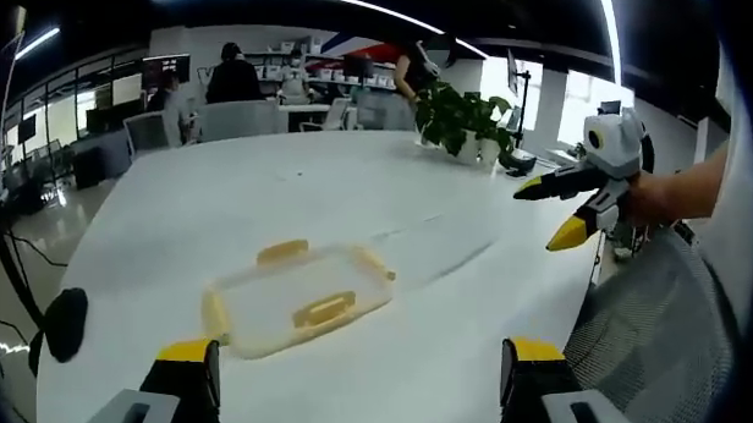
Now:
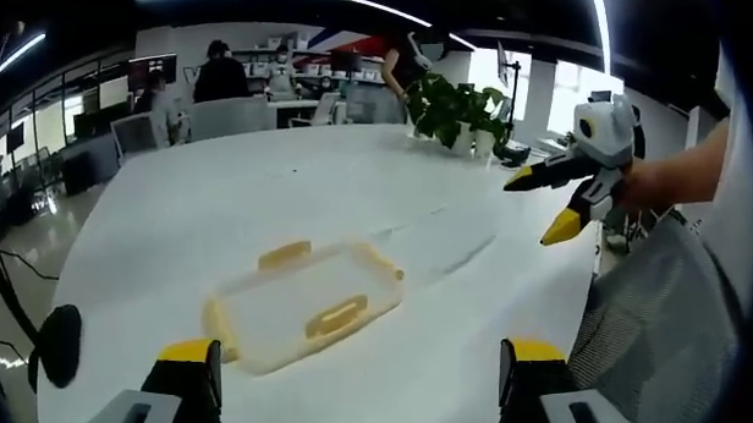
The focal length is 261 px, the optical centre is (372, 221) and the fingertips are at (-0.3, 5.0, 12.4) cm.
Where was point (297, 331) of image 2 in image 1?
[288, 321]
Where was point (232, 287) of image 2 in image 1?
[231, 282]
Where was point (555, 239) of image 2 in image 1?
[561, 245]
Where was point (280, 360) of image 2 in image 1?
[271, 346]
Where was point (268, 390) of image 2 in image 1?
[259, 375]
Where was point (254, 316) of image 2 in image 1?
[250, 307]
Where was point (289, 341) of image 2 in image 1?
[281, 331]
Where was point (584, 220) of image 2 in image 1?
[591, 228]
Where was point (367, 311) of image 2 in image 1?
[355, 306]
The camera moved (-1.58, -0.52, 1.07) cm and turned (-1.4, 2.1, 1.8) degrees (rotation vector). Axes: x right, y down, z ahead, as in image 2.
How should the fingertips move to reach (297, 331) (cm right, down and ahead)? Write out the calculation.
Match in image 1: (288, 321)
Lens distortion: small
With the camera's turn undone = (288, 321) rotated by (1.4, -2.1, -1.8) degrees = (281, 318)
Parallax in x = 281 - 297 = -16 px
Pixels from centre = 281 - 372 = -91 px
Depth = (focal length * move right - pixels from centre * move ahead) / parallax = (261 * (-1.58) - (-91) * 1.07) / (-16) = (-412.38 - (-97.37)) / (-16) = -315.01 / (-16) = 19.7 cm
Right of the camera ~ -6.3 cm
Down from the camera ~ 9.2 cm
From the fingertips = (right, down, depth) - fingertips = (-6.3, 9.2, 19.7) - (-0.3, 5.0, 12.4) = (-6.0, 4.2, 7.3) cm
Between the fingers? no
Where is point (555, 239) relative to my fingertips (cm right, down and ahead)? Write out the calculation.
Match in image 1: (561, 245)
Lens distortion: too large to triangulate
Estimated depth ~ 21.9 cm
Right of the camera ~ 18.8 cm
Down from the camera ~ 1.8 cm
From the fingertips = (right, down, depth) - fingertips = (18.8, 1.8, 21.9) - (-0.3, 5.0, 12.4) = (19.1, -3.2, 9.5) cm
Between the fingers? no
